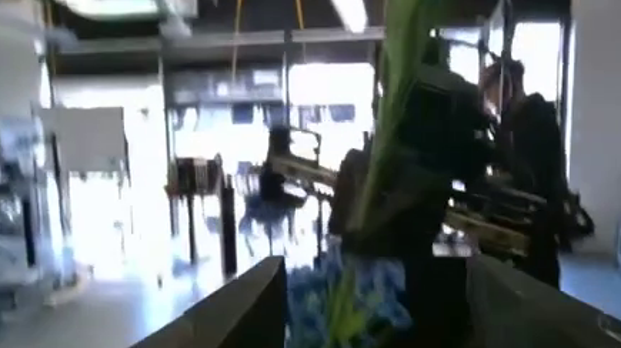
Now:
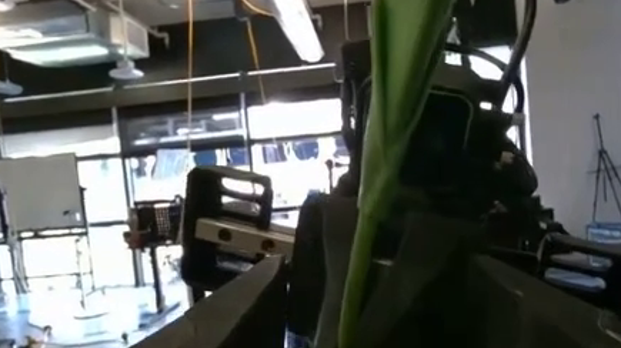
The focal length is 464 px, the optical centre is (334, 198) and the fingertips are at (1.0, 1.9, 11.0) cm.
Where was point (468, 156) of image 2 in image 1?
[452, 132]
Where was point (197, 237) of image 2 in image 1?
[272, 170]
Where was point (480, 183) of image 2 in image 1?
[455, 151]
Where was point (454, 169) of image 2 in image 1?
[437, 141]
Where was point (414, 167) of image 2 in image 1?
[411, 137]
